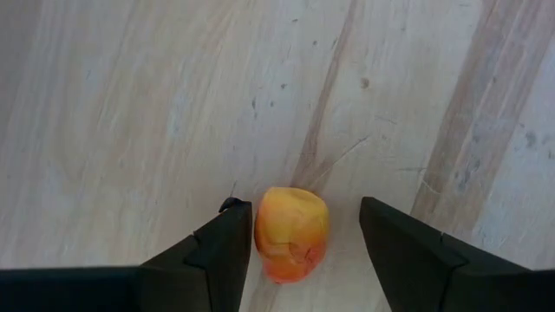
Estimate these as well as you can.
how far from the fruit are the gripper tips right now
0.017 m
